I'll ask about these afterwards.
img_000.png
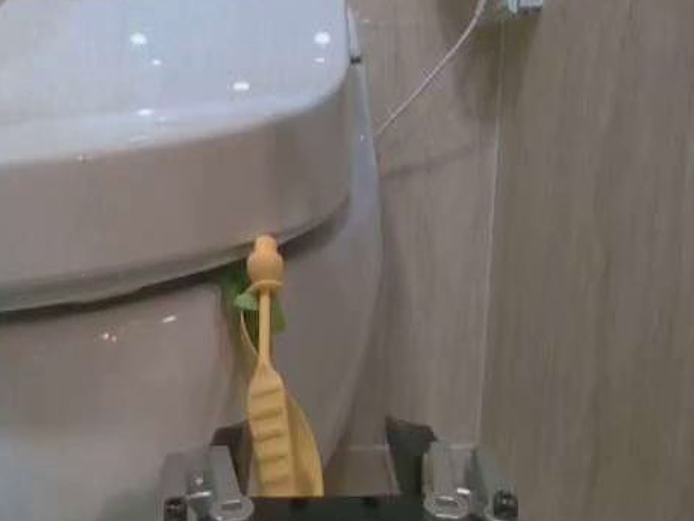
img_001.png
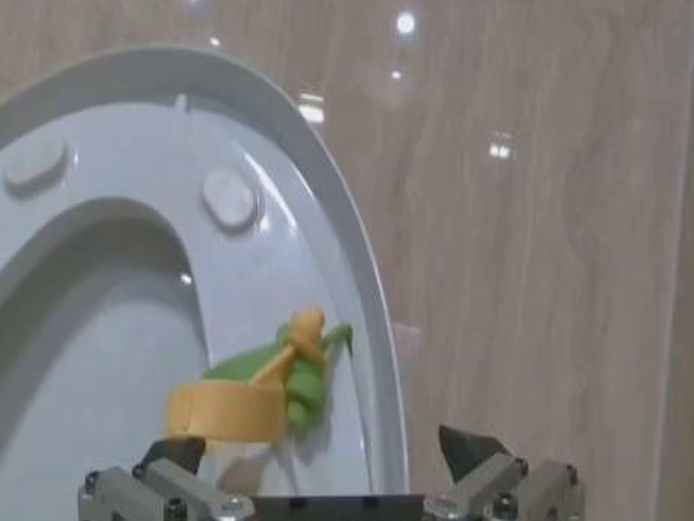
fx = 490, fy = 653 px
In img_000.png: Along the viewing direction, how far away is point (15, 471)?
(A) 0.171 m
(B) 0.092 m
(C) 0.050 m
A
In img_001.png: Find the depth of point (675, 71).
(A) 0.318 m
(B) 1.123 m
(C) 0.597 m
C
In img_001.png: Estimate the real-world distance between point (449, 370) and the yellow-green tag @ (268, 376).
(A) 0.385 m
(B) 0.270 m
A
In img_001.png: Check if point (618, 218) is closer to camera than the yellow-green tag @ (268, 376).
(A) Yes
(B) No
B
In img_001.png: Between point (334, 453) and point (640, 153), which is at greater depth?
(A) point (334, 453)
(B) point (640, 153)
B
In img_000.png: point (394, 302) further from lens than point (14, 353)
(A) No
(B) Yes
B
